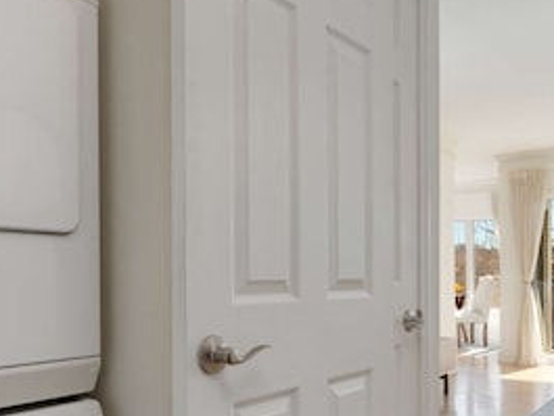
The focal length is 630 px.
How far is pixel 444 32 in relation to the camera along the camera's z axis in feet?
12.9

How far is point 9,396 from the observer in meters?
1.03

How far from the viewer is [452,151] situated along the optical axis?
6.99 metres

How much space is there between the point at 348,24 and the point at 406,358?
987mm

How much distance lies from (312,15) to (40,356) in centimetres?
88

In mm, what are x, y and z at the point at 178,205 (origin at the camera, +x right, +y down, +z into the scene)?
(-161, 1, 1093)

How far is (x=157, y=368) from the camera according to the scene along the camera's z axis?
42.7 inches

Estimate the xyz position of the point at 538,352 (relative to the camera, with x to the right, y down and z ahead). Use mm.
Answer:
(3082, 1695, 7009)

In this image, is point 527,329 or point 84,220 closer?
point 84,220

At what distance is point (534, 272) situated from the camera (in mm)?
7181

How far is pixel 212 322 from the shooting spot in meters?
1.11

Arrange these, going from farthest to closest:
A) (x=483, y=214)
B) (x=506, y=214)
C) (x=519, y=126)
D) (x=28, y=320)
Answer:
(x=483, y=214) > (x=506, y=214) > (x=519, y=126) > (x=28, y=320)

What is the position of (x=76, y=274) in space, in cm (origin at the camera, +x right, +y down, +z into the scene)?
(-34, 12, 112)

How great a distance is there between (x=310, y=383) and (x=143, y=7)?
2.60ft

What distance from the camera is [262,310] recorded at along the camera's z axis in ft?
4.00

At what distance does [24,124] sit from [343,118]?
2.30ft

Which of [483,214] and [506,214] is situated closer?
[506,214]

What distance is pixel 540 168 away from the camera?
723 centimetres

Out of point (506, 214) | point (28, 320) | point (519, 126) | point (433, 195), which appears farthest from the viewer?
point (506, 214)

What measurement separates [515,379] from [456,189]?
3.78 m

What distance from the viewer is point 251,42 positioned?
4.13 feet

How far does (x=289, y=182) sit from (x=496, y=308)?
29.4ft
